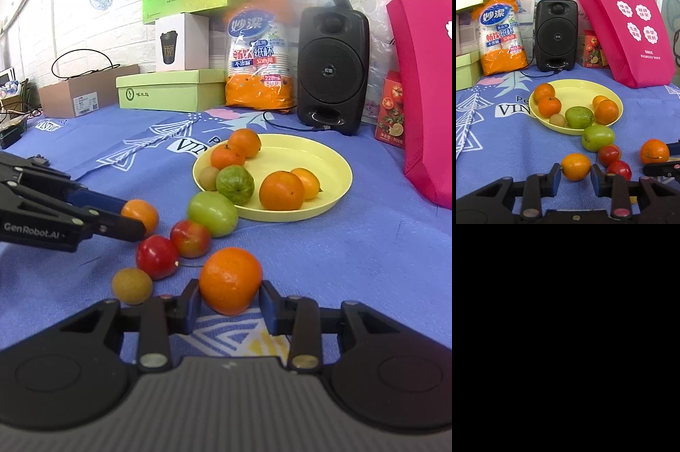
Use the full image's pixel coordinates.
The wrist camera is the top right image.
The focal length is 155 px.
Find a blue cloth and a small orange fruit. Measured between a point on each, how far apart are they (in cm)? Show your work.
Blue cloth: pixel (490, 158), depth ≈ 18.1 cm
Small orange fruit: pixel (576, 166), depth ≈ 15.0 cm
Offset across the image ≈ 11.3 cm
Depth offset = 18.1 - 15.0 = 3.1 cm
Distance = √(offset across the image² + depth offset²) = √(11.3² + 3.1²) = 11.7 cm
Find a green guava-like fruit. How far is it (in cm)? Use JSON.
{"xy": [579, 117], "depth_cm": 23.4}
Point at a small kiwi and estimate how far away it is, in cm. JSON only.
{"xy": [557, 120], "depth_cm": 23.9}
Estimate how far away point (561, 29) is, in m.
0.37
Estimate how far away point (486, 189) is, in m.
0.07
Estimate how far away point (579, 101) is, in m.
0.32
